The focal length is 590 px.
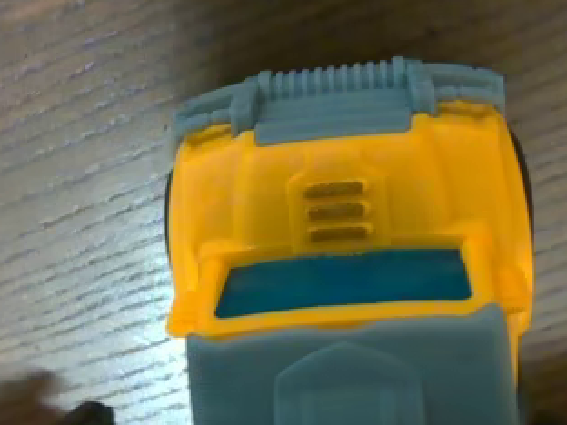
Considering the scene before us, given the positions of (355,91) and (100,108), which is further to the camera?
(100,108)

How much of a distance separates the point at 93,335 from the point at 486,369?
10.7 centimetres

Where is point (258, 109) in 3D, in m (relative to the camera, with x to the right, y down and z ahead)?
(-0.004, -0.016, 0.092)

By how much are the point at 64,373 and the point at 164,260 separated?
4.4 centimetres

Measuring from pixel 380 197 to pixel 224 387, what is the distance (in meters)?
0.033

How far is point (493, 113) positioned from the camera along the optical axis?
3.49 inches

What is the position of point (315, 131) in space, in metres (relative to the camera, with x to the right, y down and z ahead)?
(0.005, -0.011, 0.084)

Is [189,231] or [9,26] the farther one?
[9,26]

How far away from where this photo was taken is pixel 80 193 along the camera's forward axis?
133 mm

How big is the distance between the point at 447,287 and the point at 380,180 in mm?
17

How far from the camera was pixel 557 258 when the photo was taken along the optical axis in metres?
0.130

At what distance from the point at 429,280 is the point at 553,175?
0.063 metres

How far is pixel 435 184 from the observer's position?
0.080 meters

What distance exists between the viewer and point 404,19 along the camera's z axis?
0.114m

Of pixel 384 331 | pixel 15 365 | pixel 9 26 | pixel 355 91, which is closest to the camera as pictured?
pixel 384 331

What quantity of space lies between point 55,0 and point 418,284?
0.298ft

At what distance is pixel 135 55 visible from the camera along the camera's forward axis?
121mm

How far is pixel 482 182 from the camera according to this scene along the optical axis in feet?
0.269

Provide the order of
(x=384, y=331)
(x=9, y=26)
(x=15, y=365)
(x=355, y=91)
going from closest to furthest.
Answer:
(x=384, y=331)
(x=355, y=91)
(x=9, y=26)
(x=15, y=365)

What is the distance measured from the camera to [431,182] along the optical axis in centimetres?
8.0

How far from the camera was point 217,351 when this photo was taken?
0.073m

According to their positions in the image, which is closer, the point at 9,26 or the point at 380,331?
the point at 380,331

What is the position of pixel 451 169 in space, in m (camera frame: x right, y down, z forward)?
(0.024, -0.006, 0.082)
